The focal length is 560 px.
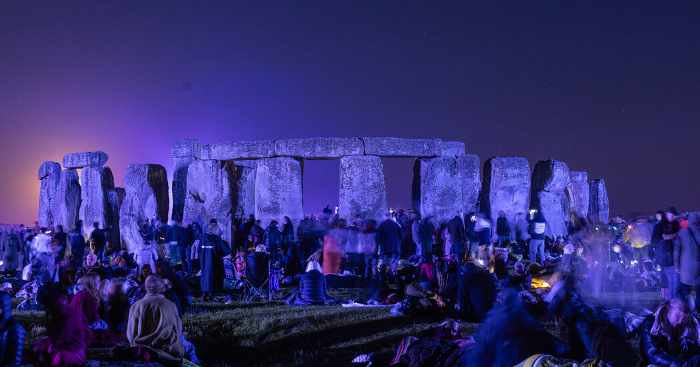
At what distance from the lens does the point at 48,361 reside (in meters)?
5.21

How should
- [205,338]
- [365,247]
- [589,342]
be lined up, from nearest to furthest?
1. [589,342]
2. [205,338]
3. [365,247]

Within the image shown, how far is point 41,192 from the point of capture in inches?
802

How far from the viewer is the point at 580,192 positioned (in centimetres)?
2519

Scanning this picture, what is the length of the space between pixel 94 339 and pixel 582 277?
7.93m

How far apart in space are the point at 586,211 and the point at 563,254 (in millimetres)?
14858

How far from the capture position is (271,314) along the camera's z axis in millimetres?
8375

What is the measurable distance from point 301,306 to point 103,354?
3599 mm

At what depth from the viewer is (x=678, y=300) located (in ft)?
16.3

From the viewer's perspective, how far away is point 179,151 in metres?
20.0

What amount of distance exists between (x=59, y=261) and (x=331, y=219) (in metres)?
7.44

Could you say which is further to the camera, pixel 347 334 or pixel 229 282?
pixel 229 282

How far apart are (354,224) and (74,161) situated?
11726 millimetres

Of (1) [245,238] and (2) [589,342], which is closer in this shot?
(2) [589,342]

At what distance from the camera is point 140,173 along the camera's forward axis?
18656mm

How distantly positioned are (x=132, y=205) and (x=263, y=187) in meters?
4.59

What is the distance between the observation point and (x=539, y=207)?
18438 millimetres

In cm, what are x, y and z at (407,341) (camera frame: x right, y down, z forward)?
(57, 157, 556)

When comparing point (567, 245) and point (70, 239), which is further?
point (70, 239)

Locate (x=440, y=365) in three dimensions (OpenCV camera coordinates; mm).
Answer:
(816, 1646, 5055)

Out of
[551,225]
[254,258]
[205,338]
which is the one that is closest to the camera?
[205,338]

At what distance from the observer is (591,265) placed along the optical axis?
429 inches

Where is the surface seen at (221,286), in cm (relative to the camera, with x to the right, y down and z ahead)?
(-232, 186, 1011)
